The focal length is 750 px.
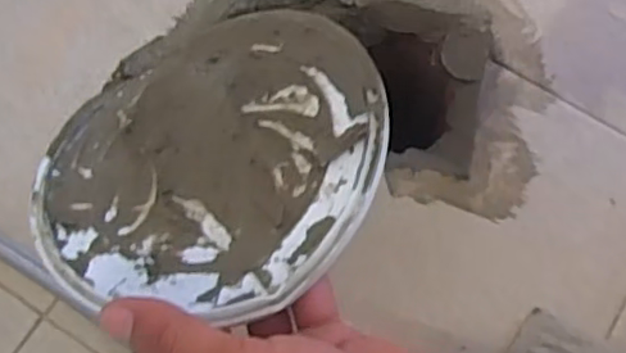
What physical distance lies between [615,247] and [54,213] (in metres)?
0.331

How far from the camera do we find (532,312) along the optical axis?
45.8cm

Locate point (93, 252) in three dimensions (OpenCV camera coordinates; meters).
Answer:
(-0.096, 0.033, 0.335)

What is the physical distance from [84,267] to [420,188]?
227 mm

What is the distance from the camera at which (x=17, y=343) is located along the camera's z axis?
46.3 cm

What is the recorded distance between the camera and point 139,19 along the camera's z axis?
52.2 centimetres

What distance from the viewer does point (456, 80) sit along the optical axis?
50.6cm

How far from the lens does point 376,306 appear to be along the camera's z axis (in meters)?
0.469

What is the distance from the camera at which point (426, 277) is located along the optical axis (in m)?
0.472

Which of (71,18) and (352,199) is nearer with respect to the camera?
(352,199)

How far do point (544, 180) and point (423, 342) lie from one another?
0.129 metres

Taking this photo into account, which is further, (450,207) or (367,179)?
(450,207)

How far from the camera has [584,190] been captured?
1.567 ft

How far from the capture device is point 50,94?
50.6 cm

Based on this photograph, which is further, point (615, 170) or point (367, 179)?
point (615, 170)

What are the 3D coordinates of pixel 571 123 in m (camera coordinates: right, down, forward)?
(0.170, -0.035, 0.488)

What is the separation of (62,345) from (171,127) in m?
0.175

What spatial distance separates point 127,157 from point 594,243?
0.290 metres

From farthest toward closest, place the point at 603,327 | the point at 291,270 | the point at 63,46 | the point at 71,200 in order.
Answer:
the point at 63,46 → the point at 603,327 → the point at 71,200 → the point at 291,270

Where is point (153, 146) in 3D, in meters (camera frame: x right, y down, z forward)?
(-0.077, -0.014, 0.367)

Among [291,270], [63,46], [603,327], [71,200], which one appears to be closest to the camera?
[291,270]

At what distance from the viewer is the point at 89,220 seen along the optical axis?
13.61 inches

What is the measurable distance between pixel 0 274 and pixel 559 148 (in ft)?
1.186
